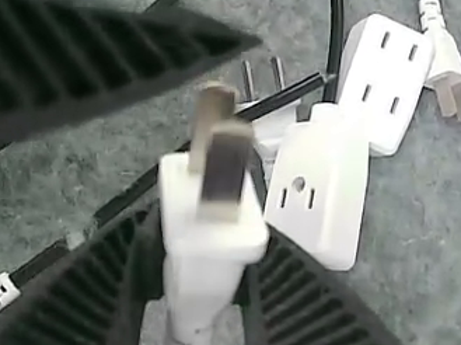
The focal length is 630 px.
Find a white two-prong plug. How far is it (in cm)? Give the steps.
Position in the image: (212, 220)
Edges: (162, 236), (267, 234)
Apparent span = sqrt((267 - 162)^2 + (236 - 234)^2) = 105 px
Physical span: about 1.7 cm
Depth = focal length * physical span / apparent span = 630 * 1.7 / 105 = 10.2 cm
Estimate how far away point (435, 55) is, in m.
0.251
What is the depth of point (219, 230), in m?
0.102
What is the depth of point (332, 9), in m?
0.252
